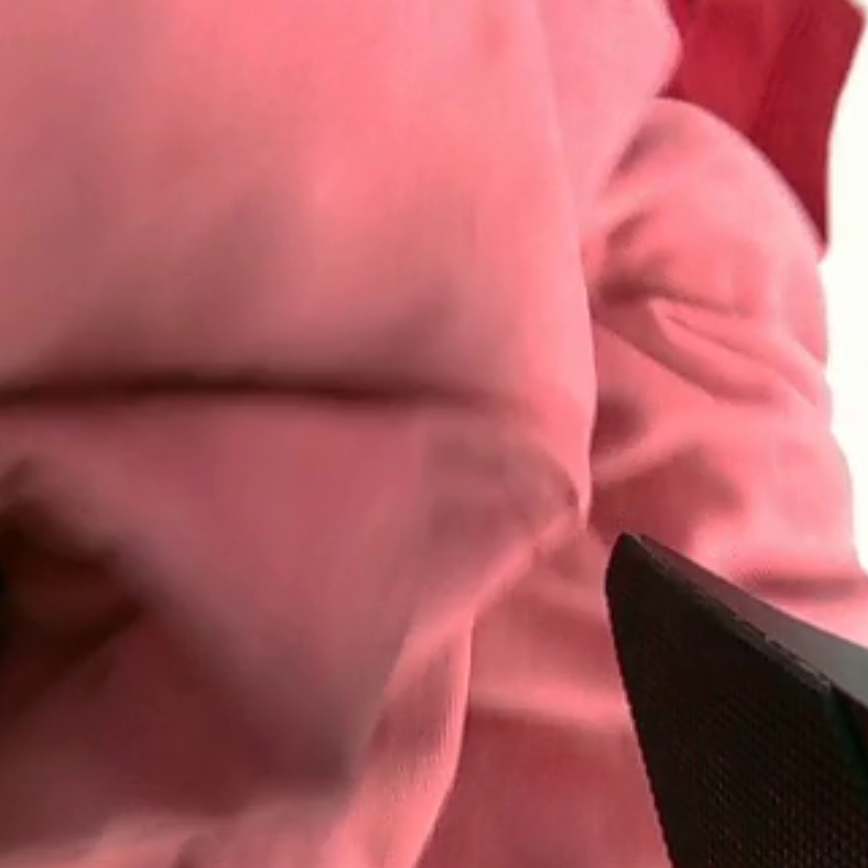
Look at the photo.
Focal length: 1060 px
(1) Where does the pink garment at (174, 182) sit laterally compared with the fingertips?
Solution: 1.1 cm to the left
